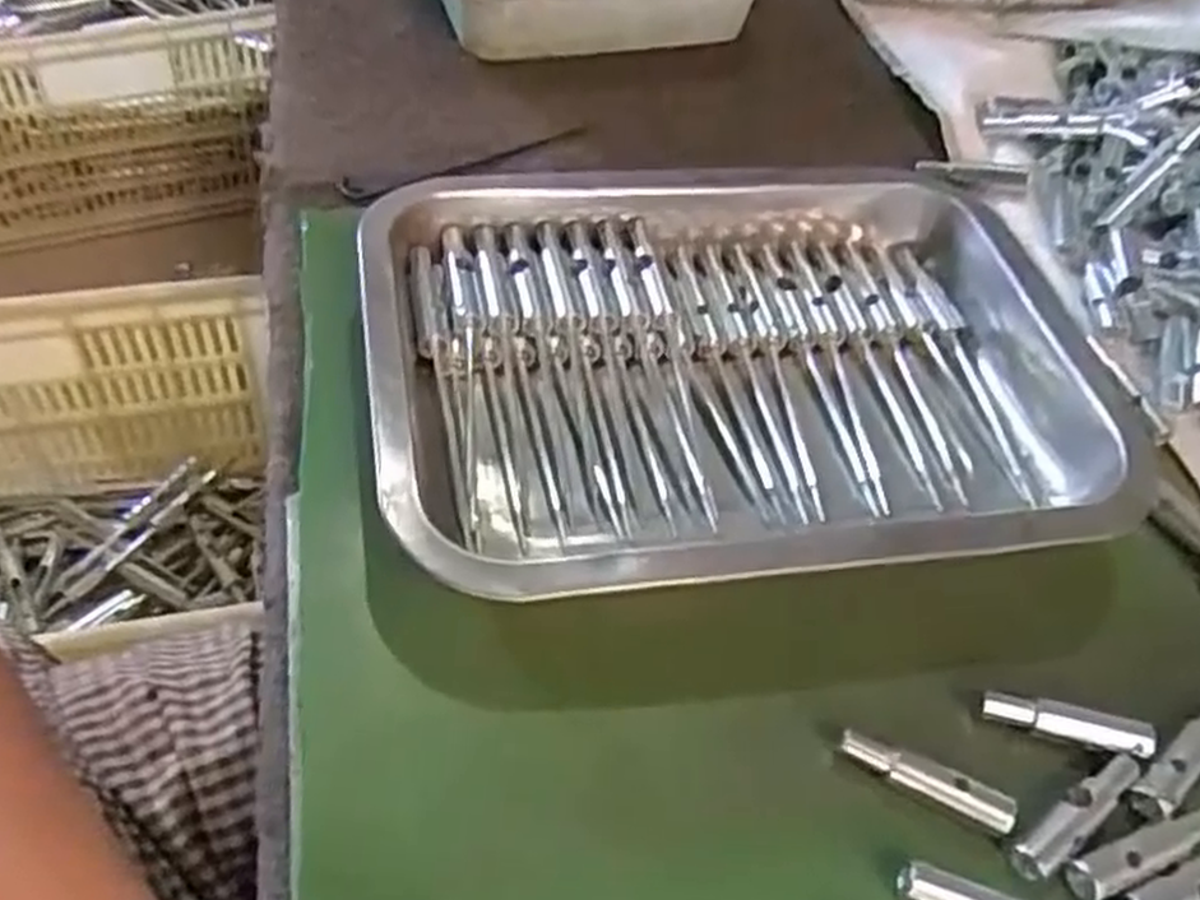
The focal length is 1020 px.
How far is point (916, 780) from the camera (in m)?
0.29
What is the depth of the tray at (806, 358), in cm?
37.2
